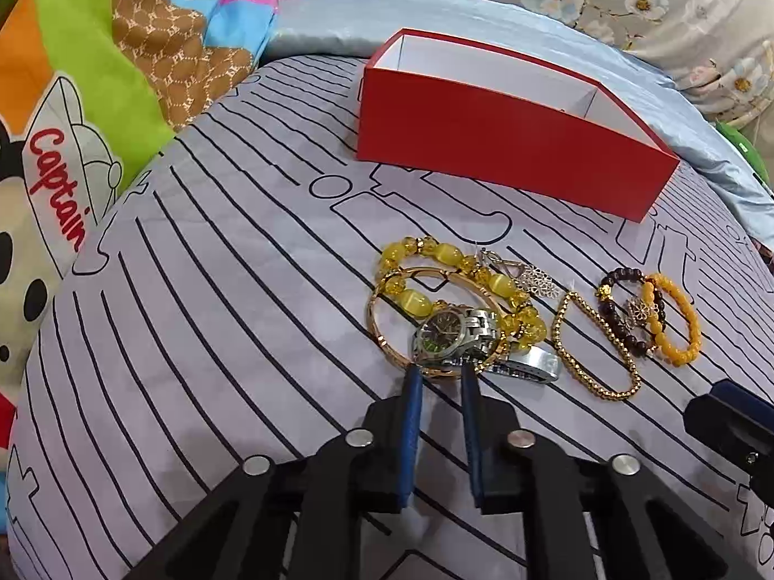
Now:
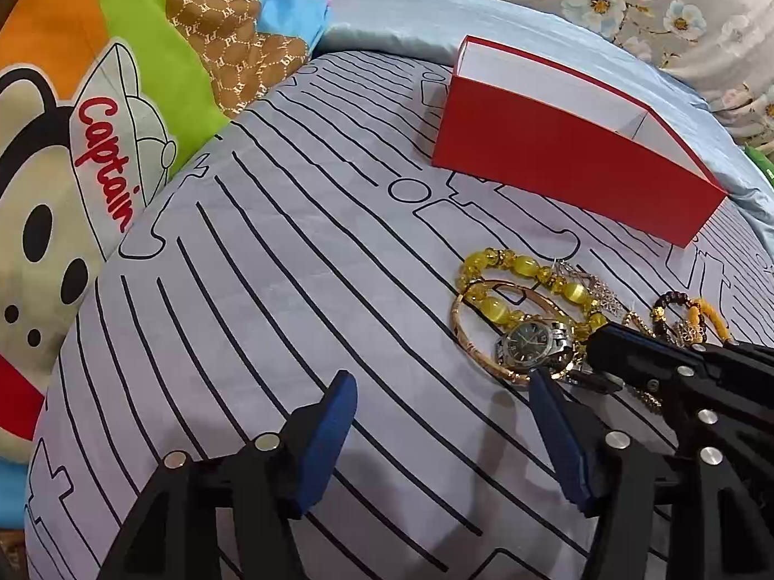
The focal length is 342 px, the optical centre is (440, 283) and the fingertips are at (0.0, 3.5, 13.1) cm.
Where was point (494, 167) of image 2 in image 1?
[422, 155]
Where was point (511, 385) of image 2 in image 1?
[425, 377]
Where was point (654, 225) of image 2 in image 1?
[603, 200]
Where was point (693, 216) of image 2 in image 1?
[647, 188]
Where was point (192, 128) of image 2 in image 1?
[135, 148]
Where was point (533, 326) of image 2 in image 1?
[448, 314]
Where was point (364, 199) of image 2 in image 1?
[284, 200]
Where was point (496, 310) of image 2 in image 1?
[412, 302]
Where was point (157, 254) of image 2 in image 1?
[101, 269]
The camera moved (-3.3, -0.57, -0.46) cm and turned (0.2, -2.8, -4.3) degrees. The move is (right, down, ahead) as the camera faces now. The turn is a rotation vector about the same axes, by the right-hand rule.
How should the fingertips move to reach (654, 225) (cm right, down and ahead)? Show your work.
Match in image 1: (603, 200)
Lens distortion: too large to triangulate
Depth by eye ≈ 22.9 cm
Right of the camera ≈ 16.9 cm
Down from the camera ≈ -4.6 cm
Offset = (right, down, depth) − fingertips = (16.9, -4.6, 22.9) − (0.0, 3.5, 13.1) = (16.9, -8.1, 9.8) cm
Would the fingertips close on that exact spot? no
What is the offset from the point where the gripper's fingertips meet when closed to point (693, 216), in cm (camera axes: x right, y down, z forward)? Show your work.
Match in image 1: (647, 188)
Lens distortion: too large to triangulate
Depth by eye ≈ 21.3 cm
Right of the camera ≈ 20.1 cm
Down from the camera ≈ -5.4 cm
Offset = (right, down, depth) − fingertips = (20.1, -5.4, 21.3) − (0.0, 3.5, 13.1) = (20.1, -8.9, 8.2) cm
Would the fingertips close on that exact spot? no
